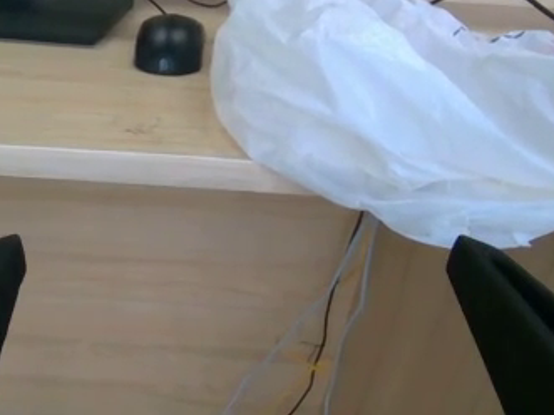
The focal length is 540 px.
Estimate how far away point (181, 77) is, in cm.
39.3
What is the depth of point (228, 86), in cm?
28.8
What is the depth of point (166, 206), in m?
0.82
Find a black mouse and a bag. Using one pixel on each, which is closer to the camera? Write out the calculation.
Black mouse: pixel (169, 49), depth: about 39.4 cm
Bag: pixel (466, 133), depth: about 22.4 cm
Compare the depths: 22.4 < 39.4
Closer to the camera: bag
